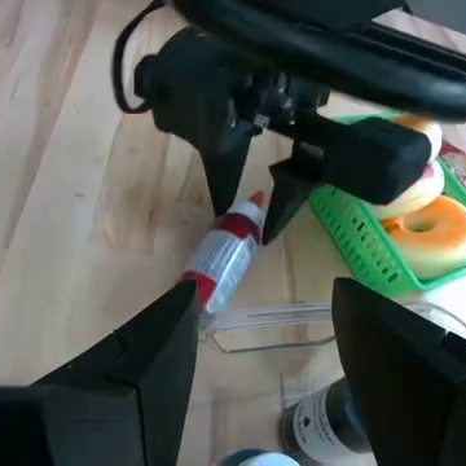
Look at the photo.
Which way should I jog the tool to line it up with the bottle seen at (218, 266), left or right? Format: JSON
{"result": "left"}
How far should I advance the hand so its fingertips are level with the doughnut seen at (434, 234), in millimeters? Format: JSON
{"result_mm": 190}
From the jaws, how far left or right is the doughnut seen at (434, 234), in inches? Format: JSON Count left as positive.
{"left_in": -5}
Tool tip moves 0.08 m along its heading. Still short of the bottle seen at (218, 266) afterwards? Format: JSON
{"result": true}
